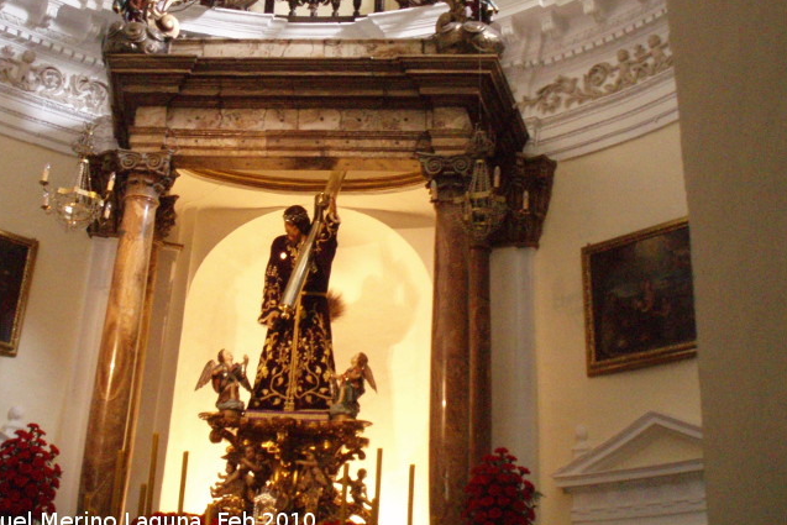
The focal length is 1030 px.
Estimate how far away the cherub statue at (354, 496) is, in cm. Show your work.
Opposite edges: (359, 468), (365, 520)
Physical size ≈ 39.4 cm
Size in pixels = sqrt((365 - 359)^2 + (520 - 468)^2) = 52 px
Depth = focal length * physical size / size in pixels = 1030 * 39.4 / 52 = 780.4 cm
